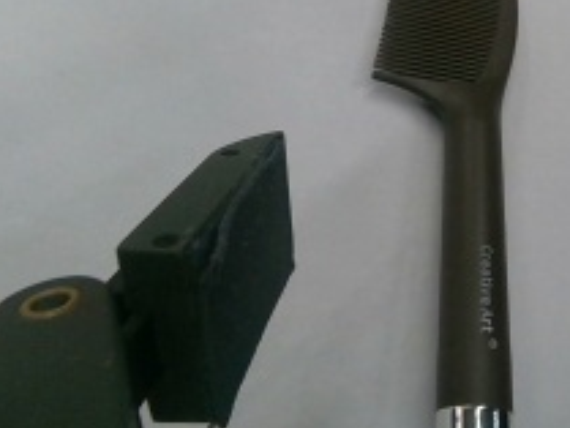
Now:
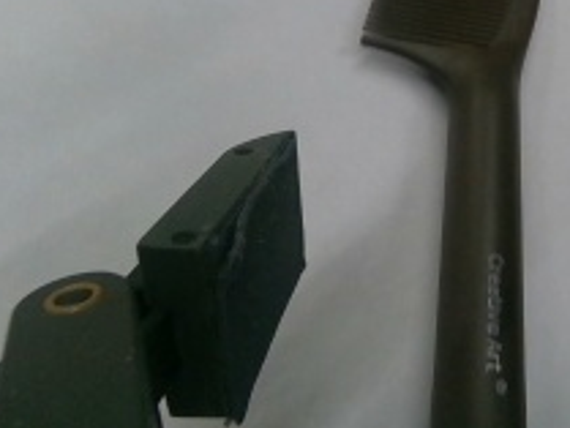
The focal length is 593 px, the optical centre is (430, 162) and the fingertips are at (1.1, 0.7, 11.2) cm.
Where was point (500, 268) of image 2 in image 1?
[490, 255]
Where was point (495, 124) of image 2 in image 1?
[482, 145]
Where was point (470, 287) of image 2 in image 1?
[465, 271]
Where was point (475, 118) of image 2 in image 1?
[466, 142]
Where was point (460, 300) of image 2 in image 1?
[458, 281]
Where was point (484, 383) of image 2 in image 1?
[479, 340]
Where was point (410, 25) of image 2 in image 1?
[410, 63]
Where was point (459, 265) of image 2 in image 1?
[456, 255]
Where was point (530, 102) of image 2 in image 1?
[509, 128]
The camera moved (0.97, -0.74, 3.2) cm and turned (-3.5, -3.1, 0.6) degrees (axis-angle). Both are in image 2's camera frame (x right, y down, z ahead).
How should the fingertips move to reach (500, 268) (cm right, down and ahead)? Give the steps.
Match in image 1: (490, 255)
Lens distortion: small
Corrected for the turn = (490, 255) rotated by (3.5, 3.1, -0.6) degrees = (523, 218)
Parallax in y = 218 - 268 = -50 px
Pixels from centre = 218 - 162 = 56 px
Depth = (focal length * move down - pixels from centre * move ahead) / parallax = (593 * (-0.74) - 56 * 3.2) / (-50) = (-438.82 - 179.2) / (-50) = -618.02 / (-50) = 12.4 cm
Right of the camera = (x - centre x) * depth / focal length = (500 - 430) * 12.4 / 593 = 1.5 cm
Down from the camera = (y - centre y) * depth / focal length = (268 - 162) * 12.4 / 593 = 2.2 cm
Offset = (right, down, depth) - fingertips = (1.5, 2.2, 12.4) - (1.1, 0.7, 11.2) = (0.4, 1.5, 1.2) cm
Between the fingers? no
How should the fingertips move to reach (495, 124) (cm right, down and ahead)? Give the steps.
Match in image 1: (482, 145)
Lens distortion: small
Corrected for the turn = (482, 145) rotated by (3.5, 3.1, -0.6) degrees = (514, 108)
Parallax in x = 514 - 495 = 19 px
Pixels from centre = 514 - 430 = 84 px
Depth = (focal length * move right - pixels from centre * move ahead) / parallax = (593 * 0.97 - 84 * 3.2) / 19 = (575.21 - 268.8) / 19 = 306.41 / 19 = 16.1 cm
Right of the camera = (x - centre x) * depth / focal length = (495 - 430) * 16.1 / 593 = 1.8 cm
Down from the camera = (y - centre y) * depth / focal length = (124 - 162) * 16.1 / 593 = -1.0 cm
Offset = (right, down, depth) - fingertips = (1.8, -1.0, 16.1) - (1.1, 0.7, 11.2) = (0.7, -1.7, 4.9) cm
Between the fingers? no
